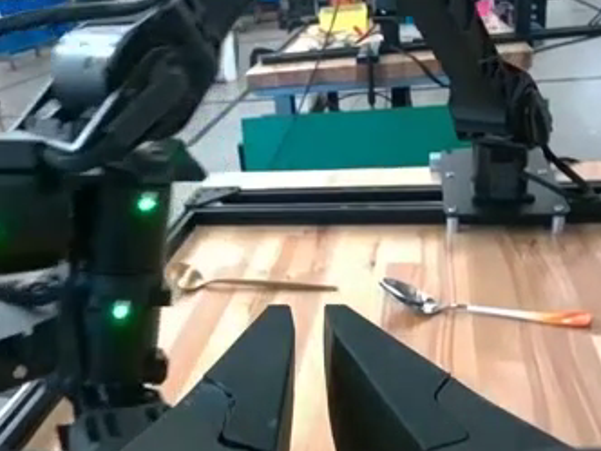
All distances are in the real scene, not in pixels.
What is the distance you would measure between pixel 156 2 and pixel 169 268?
0.383m

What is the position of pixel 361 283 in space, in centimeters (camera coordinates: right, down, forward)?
(5.8, 5.7, 58.0)

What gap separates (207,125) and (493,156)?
3.739 metres

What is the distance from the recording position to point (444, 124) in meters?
1.524

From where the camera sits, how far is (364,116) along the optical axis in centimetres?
158.8

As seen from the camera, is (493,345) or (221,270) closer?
(493,345)

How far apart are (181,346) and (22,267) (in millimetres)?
261

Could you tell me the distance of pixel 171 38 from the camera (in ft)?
0.952

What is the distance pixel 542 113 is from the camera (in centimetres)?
62.2

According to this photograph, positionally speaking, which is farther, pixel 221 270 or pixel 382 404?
pixel 221 270

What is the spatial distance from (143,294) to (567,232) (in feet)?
1.596

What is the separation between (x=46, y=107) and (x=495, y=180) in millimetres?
496

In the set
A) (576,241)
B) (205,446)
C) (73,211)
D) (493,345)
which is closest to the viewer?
(205,446)

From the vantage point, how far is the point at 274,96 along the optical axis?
175.4 cm

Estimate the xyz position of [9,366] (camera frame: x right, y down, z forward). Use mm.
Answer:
(-146, 71, 283)

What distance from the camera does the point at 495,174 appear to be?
65.6cm

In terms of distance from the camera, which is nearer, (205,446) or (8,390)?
(205,446)

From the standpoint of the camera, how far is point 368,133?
1.587 m

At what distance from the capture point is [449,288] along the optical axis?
55.6 cm

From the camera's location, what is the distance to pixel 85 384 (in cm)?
29.3

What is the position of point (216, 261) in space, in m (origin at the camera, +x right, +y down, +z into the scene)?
(-0.094, 0.040, 0.645)

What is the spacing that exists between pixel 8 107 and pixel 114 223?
560.0 centimetres

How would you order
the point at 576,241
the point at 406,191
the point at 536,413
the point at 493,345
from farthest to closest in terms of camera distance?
the point at 406,191, the point at 576,241, the point at 493,345, the point at 536,413
